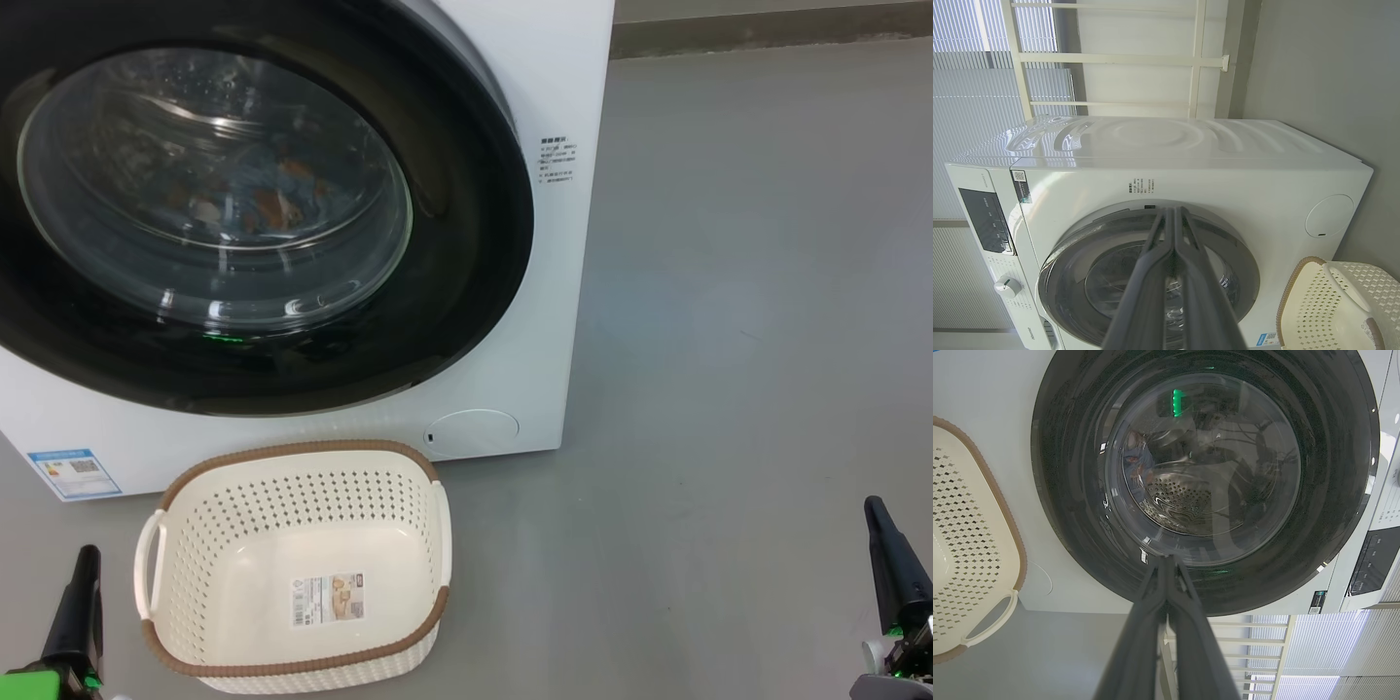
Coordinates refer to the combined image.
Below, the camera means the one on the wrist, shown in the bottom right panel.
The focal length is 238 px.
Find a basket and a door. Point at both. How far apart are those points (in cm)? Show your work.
Basket: at (945, 511), depth ≈ 38.4 cm
Door: at (1067, 447), depth ≈ 31.9 cm
Difference in the image plane ≈ 24.7 cm
Depth difference = 38.4 - 31.9 = 6.5 cm
Straight-line distance = √(difference in the image plane² + depth difference²) = √(24.7² + 6.5²) = 25.5 cm
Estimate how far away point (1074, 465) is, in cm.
33.2
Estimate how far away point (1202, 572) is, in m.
0.41
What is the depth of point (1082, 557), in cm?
39.2
